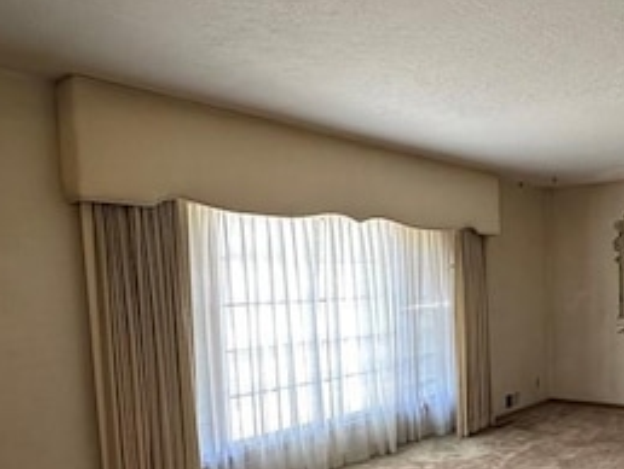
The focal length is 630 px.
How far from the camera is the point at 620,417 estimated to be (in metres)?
5.15

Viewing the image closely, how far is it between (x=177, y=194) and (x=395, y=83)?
4.06 ft

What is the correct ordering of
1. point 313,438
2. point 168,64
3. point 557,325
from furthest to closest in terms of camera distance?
1. point 557,325
2. point 313,438
3. point 168,64

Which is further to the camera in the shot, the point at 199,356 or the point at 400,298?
the point at 400,298

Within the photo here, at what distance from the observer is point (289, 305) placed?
4.19m

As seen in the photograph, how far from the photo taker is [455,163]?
5028mm

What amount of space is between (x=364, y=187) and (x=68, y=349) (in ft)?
6.71

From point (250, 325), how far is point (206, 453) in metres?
0.80

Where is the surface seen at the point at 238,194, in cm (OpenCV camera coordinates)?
(-35, -19, 370)

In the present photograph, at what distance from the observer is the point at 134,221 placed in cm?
345

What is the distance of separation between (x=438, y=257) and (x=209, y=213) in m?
2.10

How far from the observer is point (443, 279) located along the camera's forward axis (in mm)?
5206

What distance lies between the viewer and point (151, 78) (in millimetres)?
3225

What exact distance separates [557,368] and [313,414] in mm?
3156

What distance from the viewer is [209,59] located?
2904mm

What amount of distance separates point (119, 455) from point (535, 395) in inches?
166

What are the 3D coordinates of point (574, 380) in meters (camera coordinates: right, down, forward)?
(2.70, 1.50, 5.91)

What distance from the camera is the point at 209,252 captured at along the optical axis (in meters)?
3.87

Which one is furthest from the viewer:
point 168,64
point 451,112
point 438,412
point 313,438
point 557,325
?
point 557,325

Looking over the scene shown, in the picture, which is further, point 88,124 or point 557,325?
point 557,325

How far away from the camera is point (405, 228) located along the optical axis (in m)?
4.91

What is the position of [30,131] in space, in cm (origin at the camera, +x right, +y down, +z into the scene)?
(-118, -41, 328)
